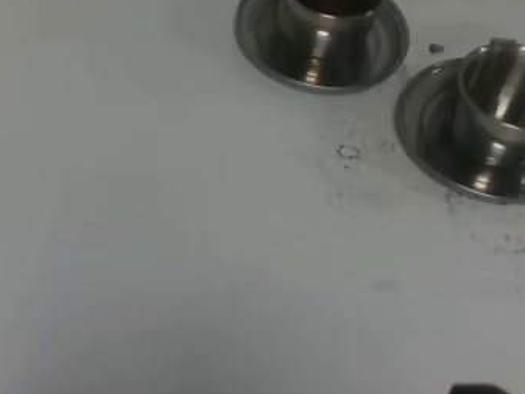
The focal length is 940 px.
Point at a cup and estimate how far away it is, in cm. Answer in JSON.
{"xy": [519, 94], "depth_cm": 46.7}
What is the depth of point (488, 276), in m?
0.429
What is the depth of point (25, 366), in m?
0.385
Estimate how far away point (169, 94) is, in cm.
48.7
